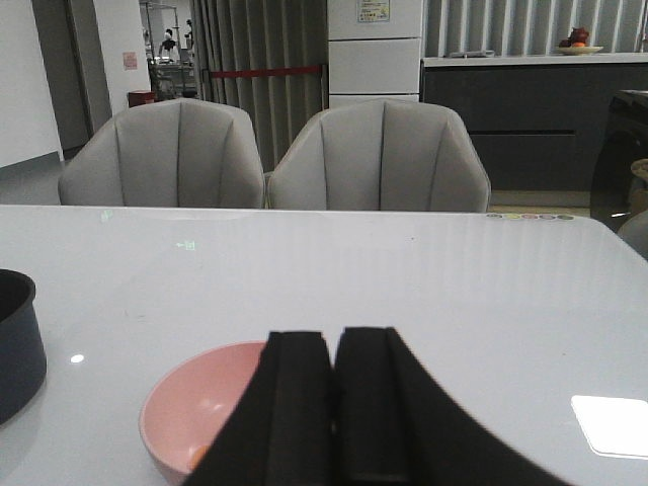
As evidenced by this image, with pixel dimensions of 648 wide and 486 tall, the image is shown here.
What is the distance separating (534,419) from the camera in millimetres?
387

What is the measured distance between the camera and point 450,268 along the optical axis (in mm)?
650

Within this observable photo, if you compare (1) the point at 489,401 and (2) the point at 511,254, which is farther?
(2) the point at 511,254

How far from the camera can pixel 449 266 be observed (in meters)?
0.654

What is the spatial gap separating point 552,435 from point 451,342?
0.438 ft

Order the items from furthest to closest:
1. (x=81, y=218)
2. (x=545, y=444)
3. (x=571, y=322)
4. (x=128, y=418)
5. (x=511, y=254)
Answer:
(x=81, y=218)
(x=511, y=254)
(x=571, y=322)
(x=128, y=418)
(x=545, y=444)

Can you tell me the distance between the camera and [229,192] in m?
1.138

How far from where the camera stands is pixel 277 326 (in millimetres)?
524

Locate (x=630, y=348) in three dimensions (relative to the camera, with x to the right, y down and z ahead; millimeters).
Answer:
(285, 109, 472)

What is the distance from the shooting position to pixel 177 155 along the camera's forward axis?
1.211 meters

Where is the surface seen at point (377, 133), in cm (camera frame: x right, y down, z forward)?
(11.3, -22.9, 114.0)

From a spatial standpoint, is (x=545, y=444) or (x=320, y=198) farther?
(x=320, y=198)

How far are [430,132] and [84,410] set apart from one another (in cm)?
87.6

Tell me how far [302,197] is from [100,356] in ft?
2.218

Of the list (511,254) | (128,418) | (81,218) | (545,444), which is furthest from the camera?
(81,218)

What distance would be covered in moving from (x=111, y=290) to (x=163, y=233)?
199 mm

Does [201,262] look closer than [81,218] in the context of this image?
Yes

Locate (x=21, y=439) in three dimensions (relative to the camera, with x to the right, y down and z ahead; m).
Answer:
(-0.232, 0.157, 0.378)

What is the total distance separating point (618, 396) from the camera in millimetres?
410

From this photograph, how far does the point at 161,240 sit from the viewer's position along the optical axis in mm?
776

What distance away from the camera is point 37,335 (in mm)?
435

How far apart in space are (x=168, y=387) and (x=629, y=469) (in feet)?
1.060

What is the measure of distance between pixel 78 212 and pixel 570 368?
84.4cm
